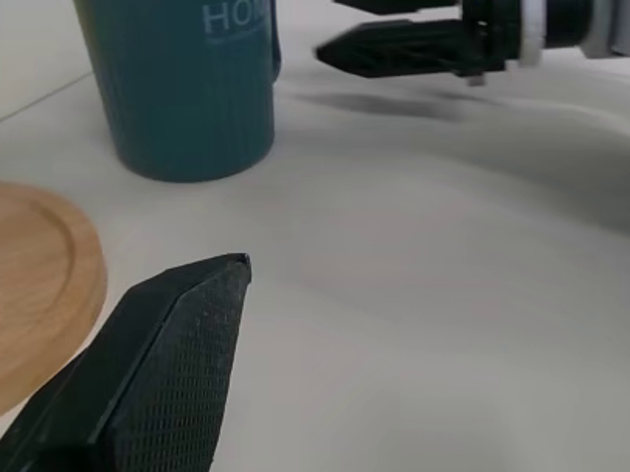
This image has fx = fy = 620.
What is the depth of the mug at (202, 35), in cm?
25.9
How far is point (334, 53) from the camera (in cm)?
32.7
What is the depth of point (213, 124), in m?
0.269
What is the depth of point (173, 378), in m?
0.071
